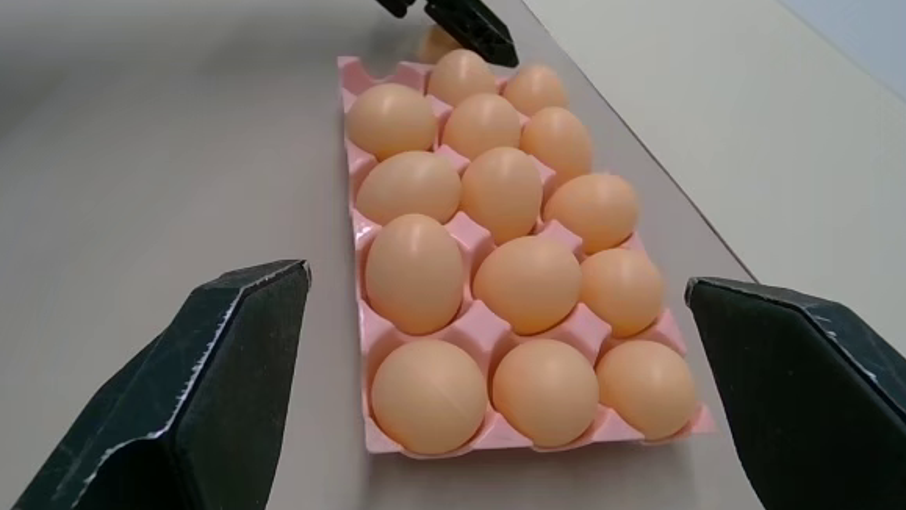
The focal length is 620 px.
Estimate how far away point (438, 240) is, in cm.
24.2
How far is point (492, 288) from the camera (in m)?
0.246
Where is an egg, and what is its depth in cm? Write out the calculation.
Location: (415, 258)
Opposite edges: (365, 274), (463, 274)
Size in pixels = 463 - 365 = 98 px
True size: about 3.8 cm
Depth = focal length * true size / size in pixels = 620 * 3.8 / 98 = 24.0 cm
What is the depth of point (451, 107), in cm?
33.5
